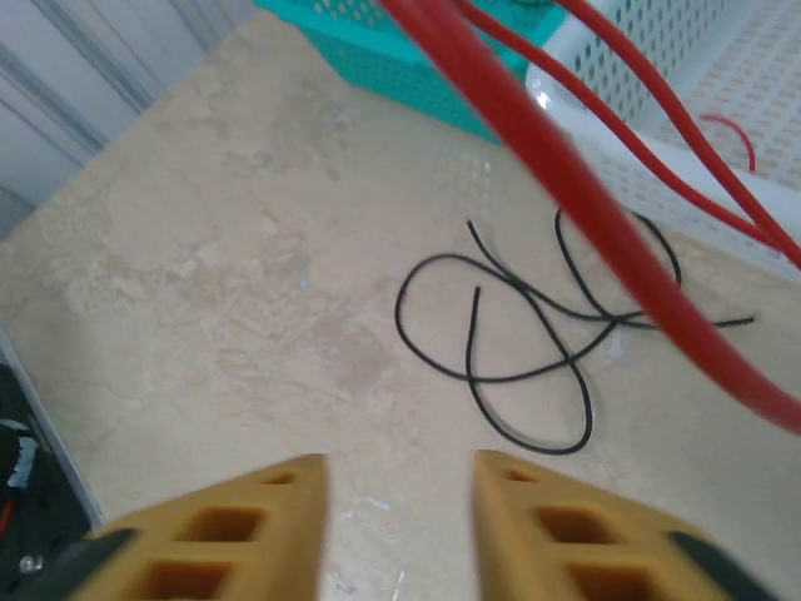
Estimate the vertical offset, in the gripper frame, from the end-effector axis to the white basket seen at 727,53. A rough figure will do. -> Up 7 cm.
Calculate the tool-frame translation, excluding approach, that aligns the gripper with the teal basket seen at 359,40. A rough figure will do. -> Left 3 cm, up 8 cm.
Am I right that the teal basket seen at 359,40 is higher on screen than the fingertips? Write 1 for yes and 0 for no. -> 1.
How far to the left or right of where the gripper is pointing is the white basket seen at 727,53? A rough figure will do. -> Right 23 cm.
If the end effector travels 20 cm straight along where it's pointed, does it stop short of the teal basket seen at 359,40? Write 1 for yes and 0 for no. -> 1
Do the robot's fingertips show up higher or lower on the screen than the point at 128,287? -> Lower.
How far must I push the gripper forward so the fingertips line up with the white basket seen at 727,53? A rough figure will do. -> 33 cm.
